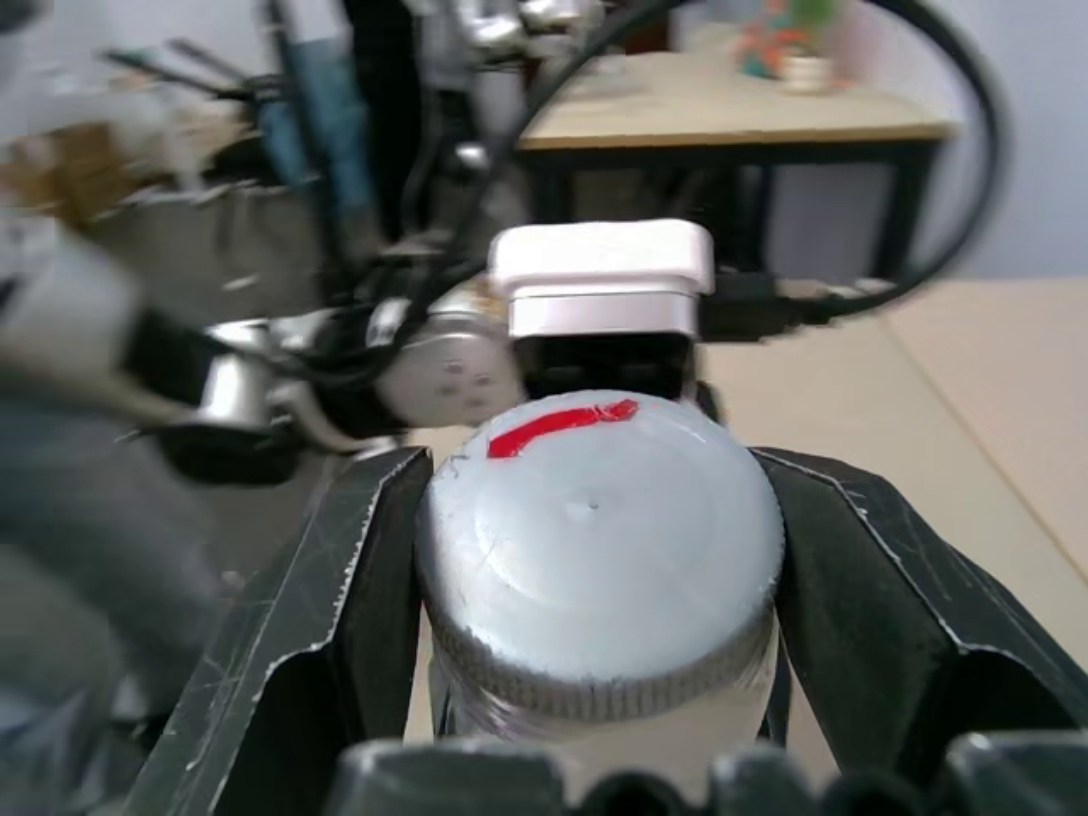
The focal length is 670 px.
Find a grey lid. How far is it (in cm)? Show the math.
Location: (602, 527)
Endpoints: (419, 555), (781, 555)
Apparent span = 781 - 419 = 362 px
Real span ≈ 4.5 cm
Distance from the camera = focal length · real span / apparent span = 670 · 4.5 / 362 = 8.3 cm
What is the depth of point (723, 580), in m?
0.078
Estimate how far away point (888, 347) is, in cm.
51.7
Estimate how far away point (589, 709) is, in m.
0.073
